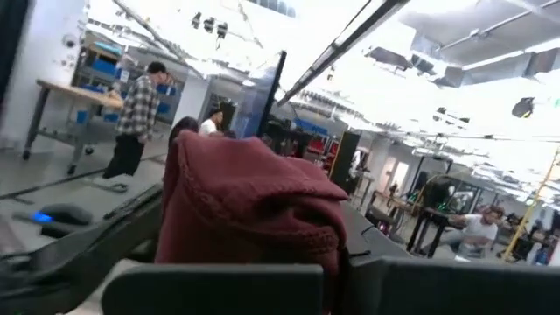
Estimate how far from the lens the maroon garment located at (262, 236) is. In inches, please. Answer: 2.7
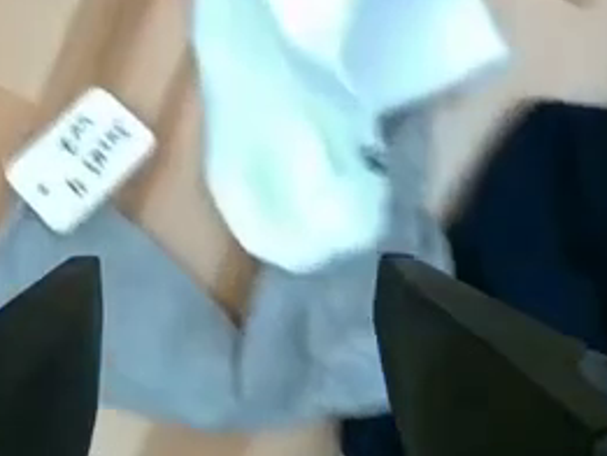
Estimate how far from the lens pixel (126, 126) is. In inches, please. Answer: 10.6
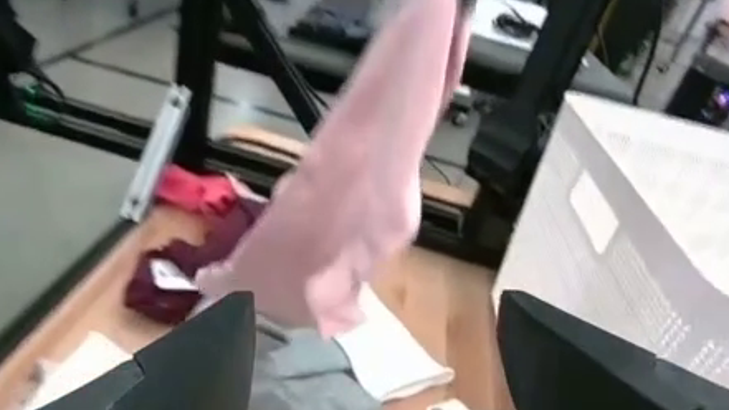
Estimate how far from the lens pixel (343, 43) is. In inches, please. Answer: 38.6
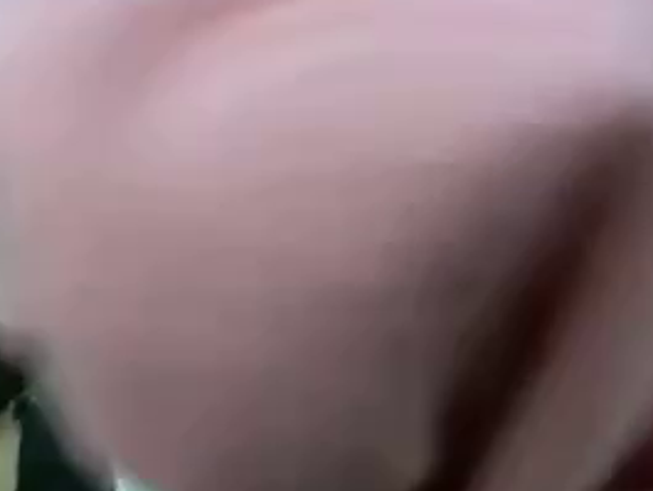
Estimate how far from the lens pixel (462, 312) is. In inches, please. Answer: 2.4
